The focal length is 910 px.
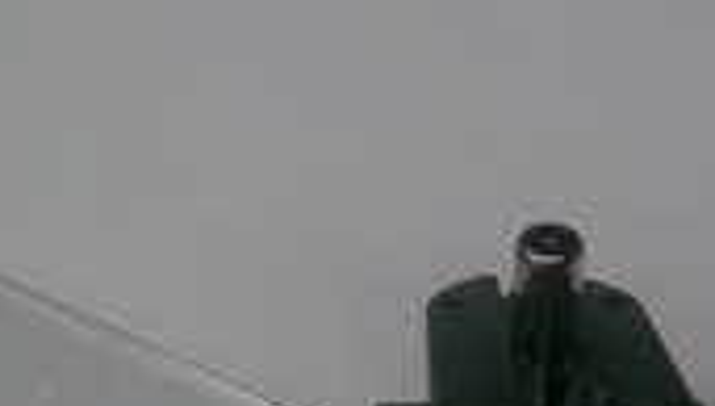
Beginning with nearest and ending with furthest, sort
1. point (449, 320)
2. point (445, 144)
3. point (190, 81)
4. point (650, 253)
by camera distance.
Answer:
point (449, 320)
point (650, 253)
point (445, 144)
point (190, 81)

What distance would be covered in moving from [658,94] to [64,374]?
127mm

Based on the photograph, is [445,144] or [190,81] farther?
[190,81]

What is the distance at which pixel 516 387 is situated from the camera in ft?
0.27

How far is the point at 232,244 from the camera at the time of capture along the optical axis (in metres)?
0.18

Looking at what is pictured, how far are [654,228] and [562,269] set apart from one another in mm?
75

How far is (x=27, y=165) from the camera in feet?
0.69

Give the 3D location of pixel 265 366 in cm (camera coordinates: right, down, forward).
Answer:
(-1.6, 2.8, 15.8)

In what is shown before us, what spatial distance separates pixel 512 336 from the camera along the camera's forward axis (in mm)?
92

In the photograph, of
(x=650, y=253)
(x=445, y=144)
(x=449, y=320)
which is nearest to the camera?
(x=449, y=320)

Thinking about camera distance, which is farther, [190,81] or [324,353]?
[190,81]

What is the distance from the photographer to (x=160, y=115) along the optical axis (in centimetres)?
21.4

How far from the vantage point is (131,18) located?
245mm

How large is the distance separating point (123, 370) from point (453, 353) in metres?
0.09

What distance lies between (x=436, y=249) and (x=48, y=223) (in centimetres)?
8.4

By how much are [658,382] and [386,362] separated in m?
0.08

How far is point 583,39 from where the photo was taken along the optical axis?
0.657 feet

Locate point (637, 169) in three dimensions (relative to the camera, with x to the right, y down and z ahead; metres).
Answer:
(0.053, -0.006, 0.170)

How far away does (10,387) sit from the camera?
16.7 centimetres

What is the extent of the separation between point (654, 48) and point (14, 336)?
14.2cm

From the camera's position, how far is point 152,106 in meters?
0.22

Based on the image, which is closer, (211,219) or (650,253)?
(650,253)

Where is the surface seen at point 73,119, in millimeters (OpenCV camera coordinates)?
(-65, -19, 220)
